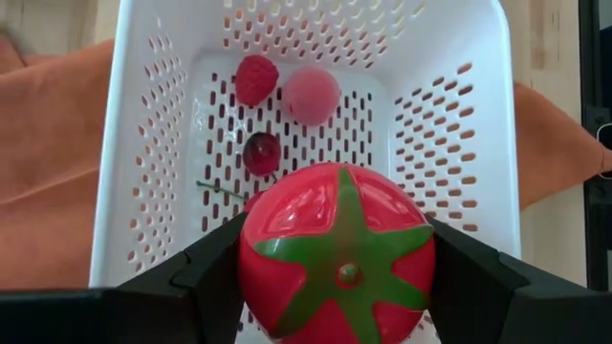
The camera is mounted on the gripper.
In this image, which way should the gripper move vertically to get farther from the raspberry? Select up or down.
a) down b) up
a) down

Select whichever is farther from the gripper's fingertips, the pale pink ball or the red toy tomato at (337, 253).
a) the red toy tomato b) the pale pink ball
b) the pale pink ball

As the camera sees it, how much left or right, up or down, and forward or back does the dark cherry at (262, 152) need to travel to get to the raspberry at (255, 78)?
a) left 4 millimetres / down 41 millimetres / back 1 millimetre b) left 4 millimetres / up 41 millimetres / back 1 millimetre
b) left 4 millimetres / up 41 millimetres / back 1 millimetre

